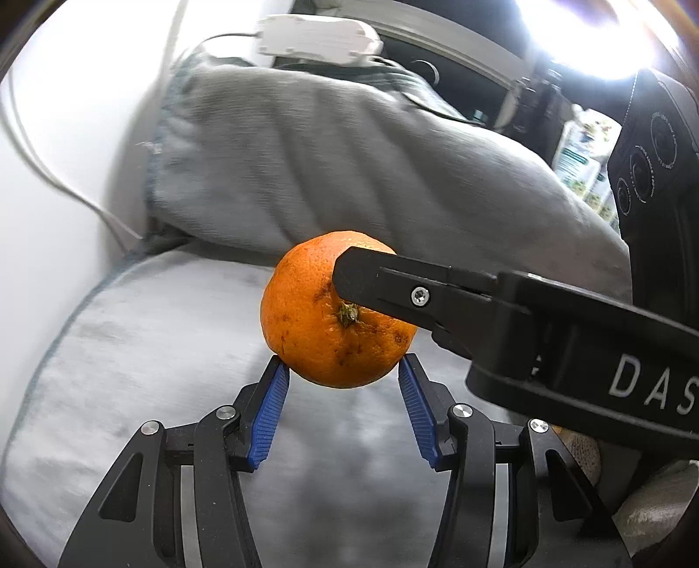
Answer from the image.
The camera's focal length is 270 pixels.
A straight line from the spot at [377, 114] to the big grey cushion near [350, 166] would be 5.1 centimeters long.
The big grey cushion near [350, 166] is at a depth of 21.0 centimeters.
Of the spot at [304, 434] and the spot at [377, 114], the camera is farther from the spot at [377, 114].
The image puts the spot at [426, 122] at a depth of 17.9 centimeters.
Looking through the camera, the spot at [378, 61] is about 18.3 centimeters away.
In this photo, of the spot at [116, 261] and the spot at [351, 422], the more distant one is the spot at [116, 261].
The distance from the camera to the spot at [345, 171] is 21.2 centimeters.
